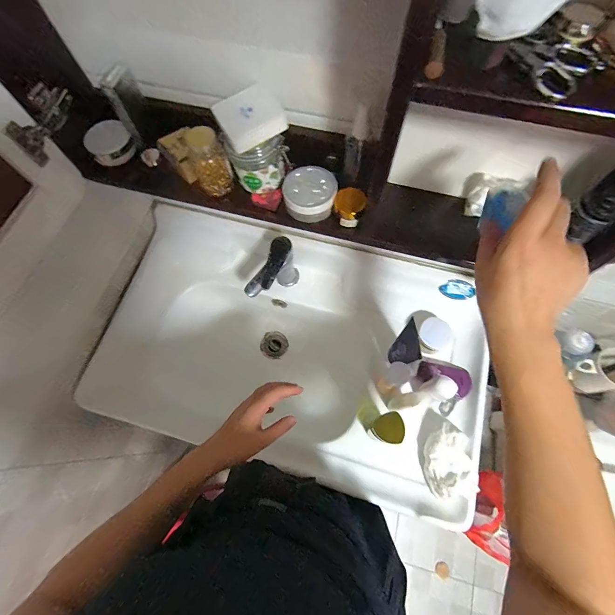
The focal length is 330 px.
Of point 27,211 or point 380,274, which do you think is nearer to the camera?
point 27,211

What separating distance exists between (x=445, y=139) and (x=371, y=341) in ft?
1.41

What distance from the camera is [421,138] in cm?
43.0

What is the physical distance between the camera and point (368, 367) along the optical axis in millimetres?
736

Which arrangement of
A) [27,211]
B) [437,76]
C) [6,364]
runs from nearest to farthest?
[437,76]
[27,211]
[6,364]

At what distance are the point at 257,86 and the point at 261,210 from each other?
160mm

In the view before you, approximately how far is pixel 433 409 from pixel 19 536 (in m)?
0.83

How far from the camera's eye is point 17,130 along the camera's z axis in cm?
43.1

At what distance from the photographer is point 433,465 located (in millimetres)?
609

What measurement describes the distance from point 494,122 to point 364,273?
1.307 ft

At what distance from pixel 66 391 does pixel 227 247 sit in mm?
438

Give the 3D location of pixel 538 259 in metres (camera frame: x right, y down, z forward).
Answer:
(0.195, -0.040, 0.281)

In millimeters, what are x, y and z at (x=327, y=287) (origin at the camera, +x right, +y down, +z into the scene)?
(48, -48, 786)

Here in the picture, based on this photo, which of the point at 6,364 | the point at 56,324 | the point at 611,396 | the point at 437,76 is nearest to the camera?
the point at 437,76

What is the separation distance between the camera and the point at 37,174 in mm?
471

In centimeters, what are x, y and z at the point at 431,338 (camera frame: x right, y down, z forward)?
(26.0, 6.4, 69.9)

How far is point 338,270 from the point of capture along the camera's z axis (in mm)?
772

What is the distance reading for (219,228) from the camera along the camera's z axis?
0.79 metres

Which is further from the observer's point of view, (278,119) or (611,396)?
(611,396)

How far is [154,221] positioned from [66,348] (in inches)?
12.90

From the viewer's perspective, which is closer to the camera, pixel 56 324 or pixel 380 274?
pixel 56 324

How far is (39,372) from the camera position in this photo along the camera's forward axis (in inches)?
22.76

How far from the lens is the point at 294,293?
805 millimetres
